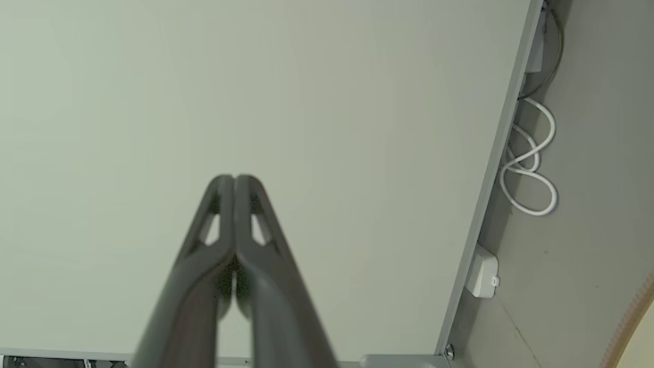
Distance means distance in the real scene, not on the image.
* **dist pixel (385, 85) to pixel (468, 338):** 66.7 cm
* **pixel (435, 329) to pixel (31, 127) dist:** 92.7 cm
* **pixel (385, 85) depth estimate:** 74.7 cm
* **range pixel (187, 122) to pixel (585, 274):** 67.0 cm
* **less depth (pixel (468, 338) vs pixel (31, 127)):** pixel (31, 127)
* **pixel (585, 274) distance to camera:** 74.5 cm
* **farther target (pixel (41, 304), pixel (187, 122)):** pixel (41, 304)
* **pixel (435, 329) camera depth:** 104.0 cm
